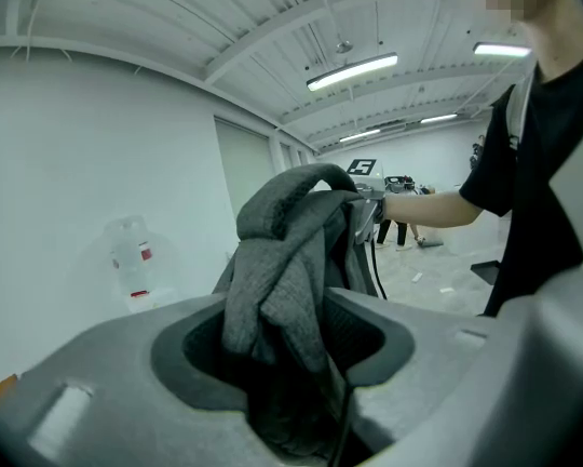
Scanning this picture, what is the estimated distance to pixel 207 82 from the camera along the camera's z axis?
120.6 cm

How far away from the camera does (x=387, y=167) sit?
432.4 cm

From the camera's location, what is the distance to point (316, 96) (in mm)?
2249

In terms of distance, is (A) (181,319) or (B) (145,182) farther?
(B) (145,182)

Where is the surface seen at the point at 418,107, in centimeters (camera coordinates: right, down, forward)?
(321.8, -298.9, 274.1)

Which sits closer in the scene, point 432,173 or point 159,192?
point 159,192

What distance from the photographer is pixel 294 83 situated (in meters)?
1.815

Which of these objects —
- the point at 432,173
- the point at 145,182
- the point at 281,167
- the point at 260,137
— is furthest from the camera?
the point at 432,173

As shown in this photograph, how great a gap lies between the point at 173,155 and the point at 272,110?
215.1 centimetres

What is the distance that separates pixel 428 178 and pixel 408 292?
4296 millimetres

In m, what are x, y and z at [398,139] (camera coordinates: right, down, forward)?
(3.274, -2.702, 3.918)

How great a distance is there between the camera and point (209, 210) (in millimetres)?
1517

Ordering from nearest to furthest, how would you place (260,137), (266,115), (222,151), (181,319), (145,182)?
(181,319), (145,182), (222,151), (266,115), (260,137)

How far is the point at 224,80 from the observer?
4.683 feet

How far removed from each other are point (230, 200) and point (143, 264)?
1.378m

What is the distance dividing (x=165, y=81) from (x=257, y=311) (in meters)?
2.165

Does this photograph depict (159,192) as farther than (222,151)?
No

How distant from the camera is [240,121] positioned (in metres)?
2.069

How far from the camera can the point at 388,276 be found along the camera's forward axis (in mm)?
1950

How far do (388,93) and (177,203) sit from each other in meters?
4.040

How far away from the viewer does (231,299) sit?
8.6 cm

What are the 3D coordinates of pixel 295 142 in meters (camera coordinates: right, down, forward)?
(0.115, -2.339, 3.784)

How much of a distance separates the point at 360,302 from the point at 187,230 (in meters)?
1.519
